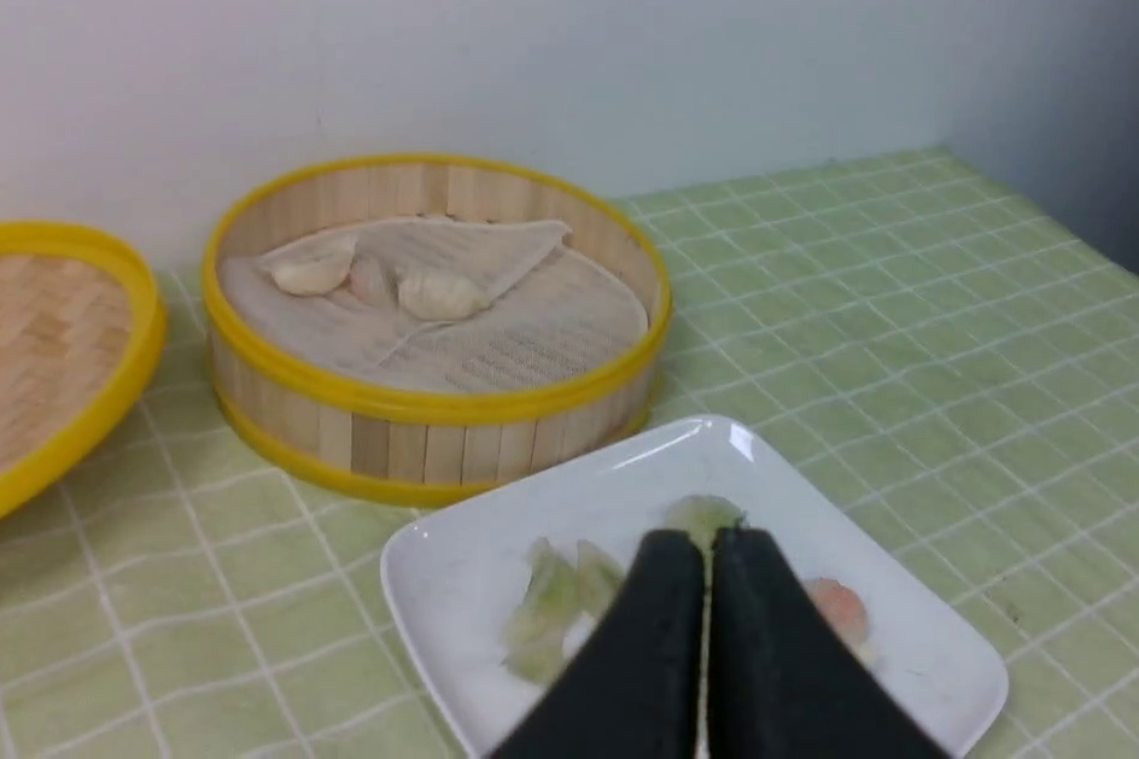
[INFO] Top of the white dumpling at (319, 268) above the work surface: 4.8cm.
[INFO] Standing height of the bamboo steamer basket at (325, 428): 6.4cm.
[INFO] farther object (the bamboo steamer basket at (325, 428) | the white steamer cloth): The white steamer cloth.
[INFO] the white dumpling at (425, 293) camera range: 63.1cm.
